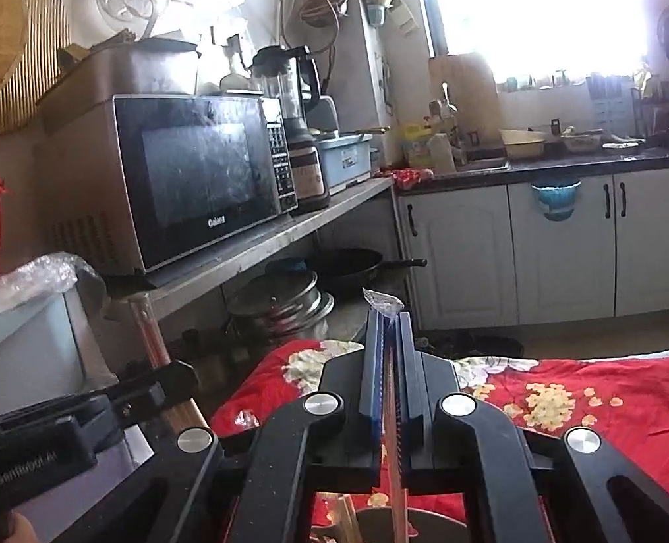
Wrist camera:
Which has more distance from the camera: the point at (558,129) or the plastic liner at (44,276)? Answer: It would be the point at (558,129).
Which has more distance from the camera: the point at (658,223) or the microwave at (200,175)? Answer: It would be the point at (658,223).
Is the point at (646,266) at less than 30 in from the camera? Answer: no
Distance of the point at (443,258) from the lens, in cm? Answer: 155 cm from the camera.
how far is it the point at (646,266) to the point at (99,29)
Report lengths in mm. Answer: Close to 1952 mm.
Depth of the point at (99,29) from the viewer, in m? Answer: Roughly 0.75 m.
